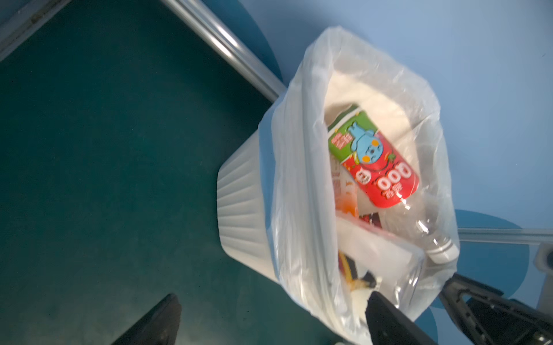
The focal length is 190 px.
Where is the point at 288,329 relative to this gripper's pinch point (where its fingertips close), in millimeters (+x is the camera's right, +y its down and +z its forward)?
(33, 266, 346)

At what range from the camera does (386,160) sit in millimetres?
224

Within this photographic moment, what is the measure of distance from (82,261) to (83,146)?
153 mm

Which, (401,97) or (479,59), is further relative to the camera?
(479,59)

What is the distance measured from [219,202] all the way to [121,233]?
0.150 metres

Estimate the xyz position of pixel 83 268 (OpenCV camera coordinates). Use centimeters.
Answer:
(-26.5, 11.3, 26.7)

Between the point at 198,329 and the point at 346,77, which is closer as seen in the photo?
the point at 346,77

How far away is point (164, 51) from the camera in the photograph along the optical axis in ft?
1.168

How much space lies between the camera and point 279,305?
0.435 m

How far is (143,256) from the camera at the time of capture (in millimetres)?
307

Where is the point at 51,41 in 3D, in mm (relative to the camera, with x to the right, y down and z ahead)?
(-316, -186, 275)

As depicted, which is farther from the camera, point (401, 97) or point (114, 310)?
point (114, 310)

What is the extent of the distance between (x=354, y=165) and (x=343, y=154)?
1.8cm

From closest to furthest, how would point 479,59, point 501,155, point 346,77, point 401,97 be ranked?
point 346,77
point 401,97
point 479,59
point 501,155

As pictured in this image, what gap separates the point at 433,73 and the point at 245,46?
335 mm

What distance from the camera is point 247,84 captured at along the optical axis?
44.7 cm

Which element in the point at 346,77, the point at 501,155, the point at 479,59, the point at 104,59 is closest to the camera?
the point at 346,77

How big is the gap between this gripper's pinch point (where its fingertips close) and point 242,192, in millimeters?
189

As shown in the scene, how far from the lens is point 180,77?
1.205ft

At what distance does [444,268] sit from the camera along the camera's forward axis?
0.772 ft

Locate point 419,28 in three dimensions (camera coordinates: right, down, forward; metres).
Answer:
(0.207, -0.203, 0.275)

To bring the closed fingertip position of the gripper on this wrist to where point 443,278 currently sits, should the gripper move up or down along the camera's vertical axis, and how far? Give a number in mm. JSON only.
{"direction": "down", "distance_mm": 60}

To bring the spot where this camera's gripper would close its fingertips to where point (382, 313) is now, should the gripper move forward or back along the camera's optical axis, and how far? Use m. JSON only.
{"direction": "back", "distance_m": 0.018}

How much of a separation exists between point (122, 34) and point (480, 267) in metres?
1.091

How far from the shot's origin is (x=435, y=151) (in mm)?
249

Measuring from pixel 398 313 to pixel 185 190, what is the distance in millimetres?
348

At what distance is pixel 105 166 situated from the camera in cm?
29.3
